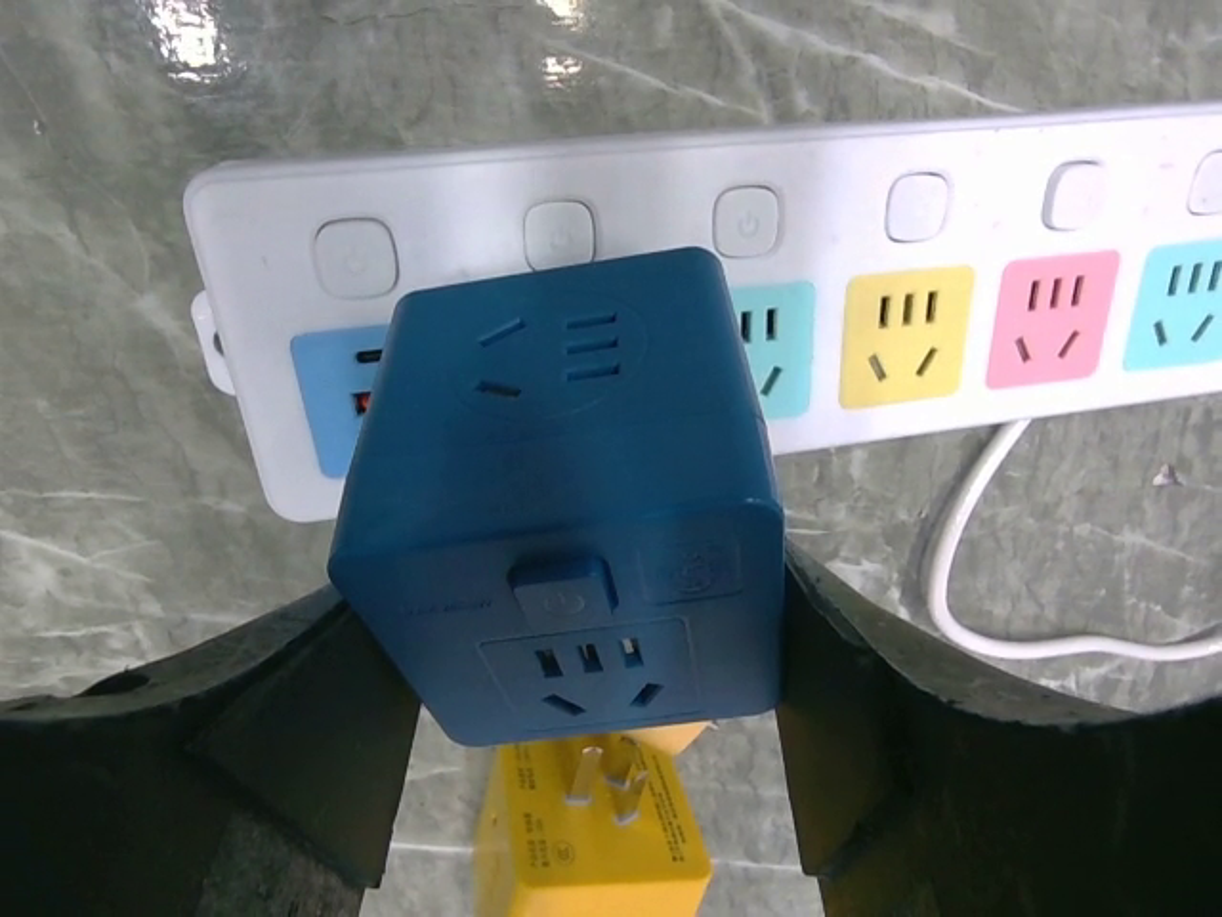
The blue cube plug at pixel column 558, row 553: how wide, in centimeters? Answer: 5.6 cm
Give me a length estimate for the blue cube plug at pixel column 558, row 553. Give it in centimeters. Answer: 7.9 cm
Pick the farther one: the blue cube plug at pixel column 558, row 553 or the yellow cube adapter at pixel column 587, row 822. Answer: the yellow cube adapter
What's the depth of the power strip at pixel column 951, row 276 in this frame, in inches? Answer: 7.2 in
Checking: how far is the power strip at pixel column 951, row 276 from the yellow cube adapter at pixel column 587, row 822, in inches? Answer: 7.2 in
